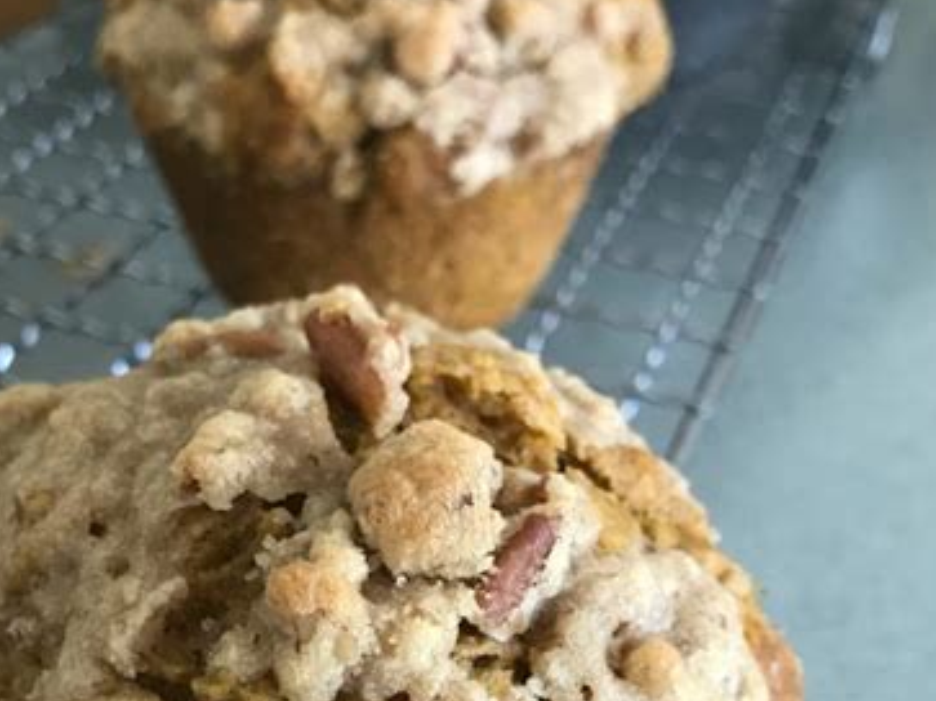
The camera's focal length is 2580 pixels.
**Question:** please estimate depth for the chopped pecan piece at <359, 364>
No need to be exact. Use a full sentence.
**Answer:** From where the picture was taken, the chopped pecan piece at <359, 364> is about 23 centimeters away.

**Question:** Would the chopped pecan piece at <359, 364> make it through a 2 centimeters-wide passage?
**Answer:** yes

